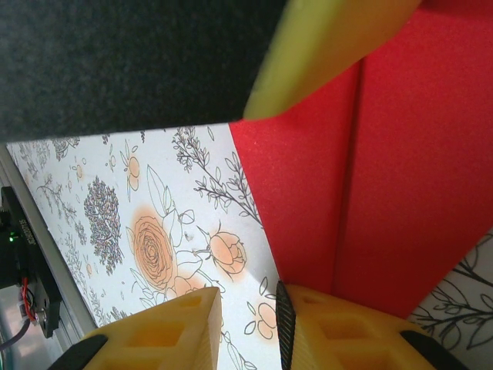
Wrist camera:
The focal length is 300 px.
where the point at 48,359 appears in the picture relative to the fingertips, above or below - below
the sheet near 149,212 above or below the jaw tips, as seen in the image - above
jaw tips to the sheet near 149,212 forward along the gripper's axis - 59 mm
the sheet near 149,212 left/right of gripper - left
